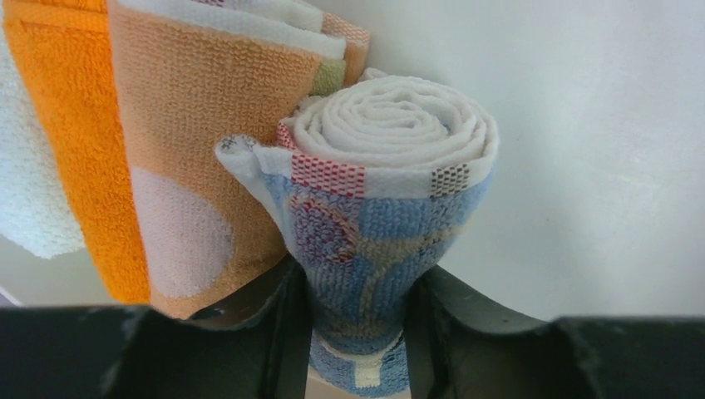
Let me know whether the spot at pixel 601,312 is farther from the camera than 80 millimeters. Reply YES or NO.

YES

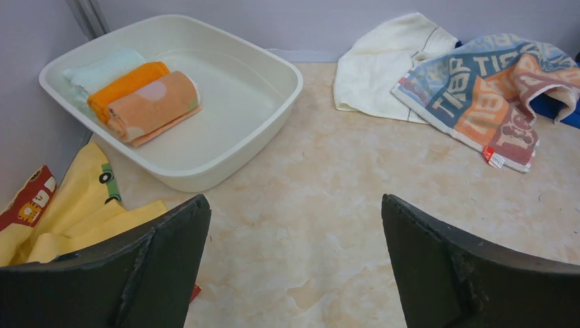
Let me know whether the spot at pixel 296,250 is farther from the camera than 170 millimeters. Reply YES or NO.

YES

